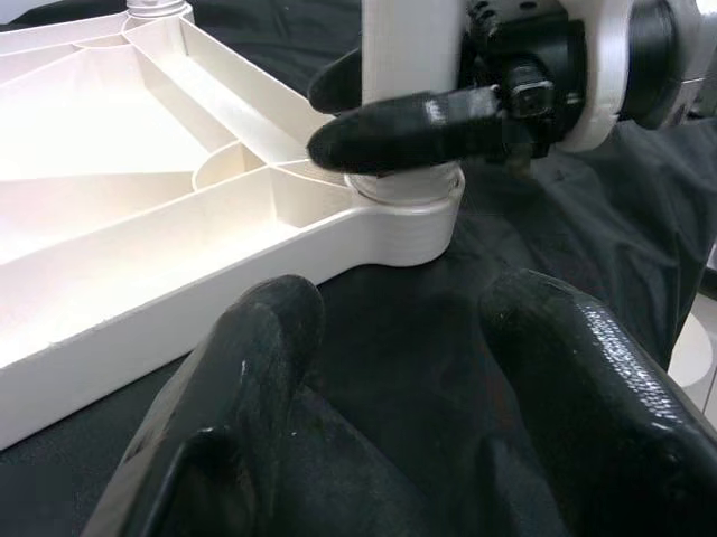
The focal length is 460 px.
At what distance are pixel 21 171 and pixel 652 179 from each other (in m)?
0.319

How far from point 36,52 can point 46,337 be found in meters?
0.212

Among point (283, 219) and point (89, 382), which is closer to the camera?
point (89, 382)

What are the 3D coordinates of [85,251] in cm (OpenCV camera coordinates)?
(-9.4, -0.6, 15.5)

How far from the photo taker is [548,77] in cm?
14.0

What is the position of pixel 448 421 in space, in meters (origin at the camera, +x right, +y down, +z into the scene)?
(0.027, 0.047, 0.141)

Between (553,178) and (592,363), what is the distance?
197mm

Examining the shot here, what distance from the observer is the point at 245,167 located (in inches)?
7.85

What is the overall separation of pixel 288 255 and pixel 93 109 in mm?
221

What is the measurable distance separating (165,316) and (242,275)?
2.6 centimetres

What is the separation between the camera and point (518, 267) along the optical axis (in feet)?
0.636

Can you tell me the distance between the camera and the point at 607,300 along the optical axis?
0.184m

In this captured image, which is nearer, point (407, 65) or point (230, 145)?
point (407, 65)

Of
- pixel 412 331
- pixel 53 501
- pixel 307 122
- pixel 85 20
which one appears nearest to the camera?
pixel 53 501

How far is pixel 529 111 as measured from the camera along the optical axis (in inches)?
5.47

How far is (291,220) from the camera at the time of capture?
0.195 meters

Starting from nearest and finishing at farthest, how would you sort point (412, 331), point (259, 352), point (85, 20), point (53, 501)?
point (259, 352) < point (53, 501) < point (412, 331) < point (85, 20)

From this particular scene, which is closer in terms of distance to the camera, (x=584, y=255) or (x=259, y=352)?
(x=259, y=352)

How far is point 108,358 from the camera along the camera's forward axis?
0.135 m

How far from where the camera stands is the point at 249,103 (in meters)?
0.283

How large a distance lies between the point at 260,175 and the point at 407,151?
0.066m

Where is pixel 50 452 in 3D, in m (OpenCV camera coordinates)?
(-0.092, 0.055, 0.135)

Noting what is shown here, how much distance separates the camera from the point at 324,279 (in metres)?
0.178
